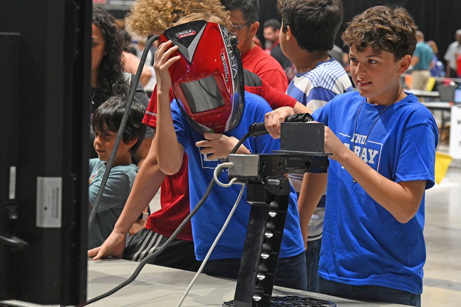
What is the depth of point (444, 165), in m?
7.965
